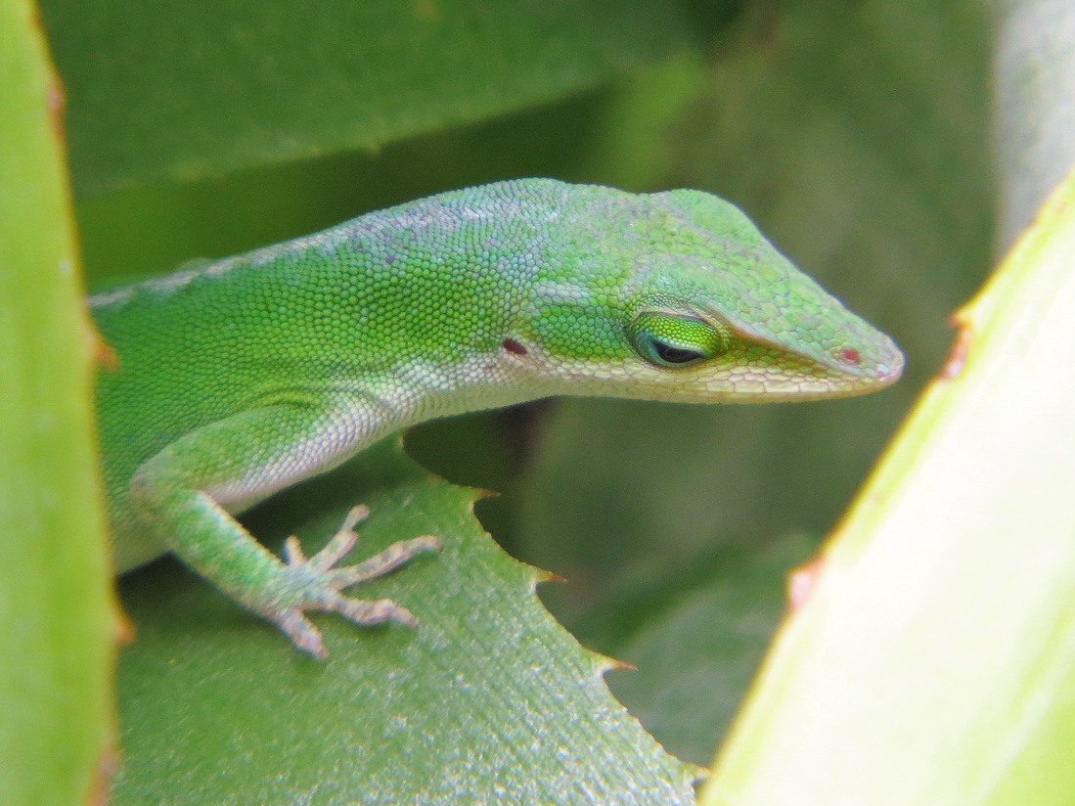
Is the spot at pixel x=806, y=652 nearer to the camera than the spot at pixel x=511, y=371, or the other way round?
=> the spot at pixel x=806, y=652
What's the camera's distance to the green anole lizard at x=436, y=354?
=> I'd estimate 0.088 m.
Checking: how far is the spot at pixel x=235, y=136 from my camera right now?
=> I'd say 0.083 m.
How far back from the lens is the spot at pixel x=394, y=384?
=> Maybe 0.088 m.
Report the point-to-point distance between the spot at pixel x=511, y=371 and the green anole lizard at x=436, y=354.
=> About 0.004 m.
